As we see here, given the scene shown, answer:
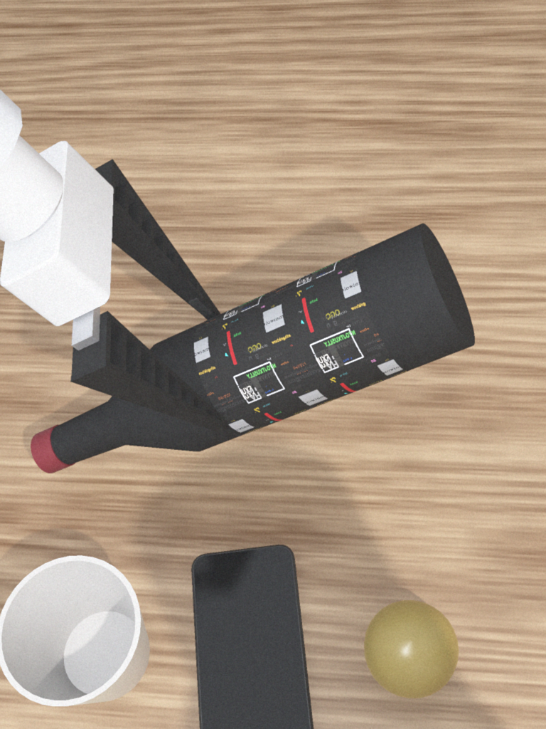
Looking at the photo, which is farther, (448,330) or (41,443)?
(41,443)

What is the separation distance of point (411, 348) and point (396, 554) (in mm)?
170

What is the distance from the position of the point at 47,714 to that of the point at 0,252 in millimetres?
376

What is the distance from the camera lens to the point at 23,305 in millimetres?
715

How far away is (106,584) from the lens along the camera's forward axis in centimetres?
54.6

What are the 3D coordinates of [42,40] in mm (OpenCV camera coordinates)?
(-226, -318, 863)

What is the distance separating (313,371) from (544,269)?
0.27 metres

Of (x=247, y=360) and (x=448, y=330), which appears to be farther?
(x=247, y=360)

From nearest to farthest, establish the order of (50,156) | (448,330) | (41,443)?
(50,156), (448,330), (41,443)

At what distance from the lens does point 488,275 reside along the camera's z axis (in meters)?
0.69

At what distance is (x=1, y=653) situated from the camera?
503 millimetres

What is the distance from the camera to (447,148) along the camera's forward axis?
749 millimetres

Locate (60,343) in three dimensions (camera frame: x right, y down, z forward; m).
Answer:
(-0.168, -0.017, 0.695)

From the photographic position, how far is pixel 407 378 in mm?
650

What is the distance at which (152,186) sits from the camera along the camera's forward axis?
2.497 feet

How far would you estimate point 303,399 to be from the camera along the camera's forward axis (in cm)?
51.8

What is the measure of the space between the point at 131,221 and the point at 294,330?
11.1 centimetres
